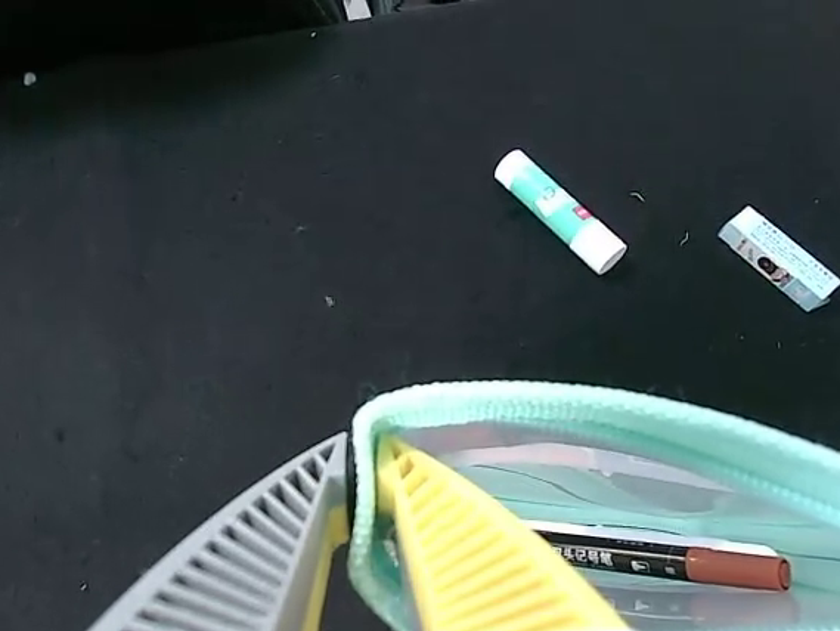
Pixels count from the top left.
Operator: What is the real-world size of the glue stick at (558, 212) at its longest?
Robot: 6.9 cm
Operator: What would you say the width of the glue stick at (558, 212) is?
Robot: 1.7 cm
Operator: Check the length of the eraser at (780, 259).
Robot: 5.2 cm
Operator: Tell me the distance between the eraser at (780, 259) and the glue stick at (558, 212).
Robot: 9.5 cm
